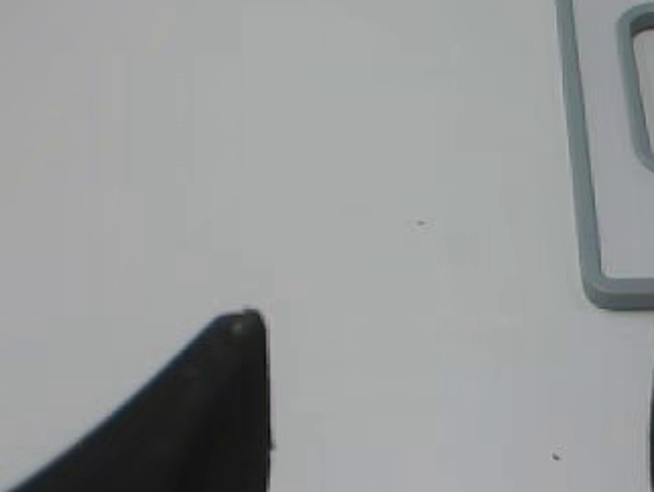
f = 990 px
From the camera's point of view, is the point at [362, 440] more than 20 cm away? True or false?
true

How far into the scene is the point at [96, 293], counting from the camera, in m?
0.433 m

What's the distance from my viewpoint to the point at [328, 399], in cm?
38.8 cm

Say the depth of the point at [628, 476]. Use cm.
35.2 cm

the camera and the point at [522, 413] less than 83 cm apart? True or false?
true

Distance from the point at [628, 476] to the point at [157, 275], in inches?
8.1 in

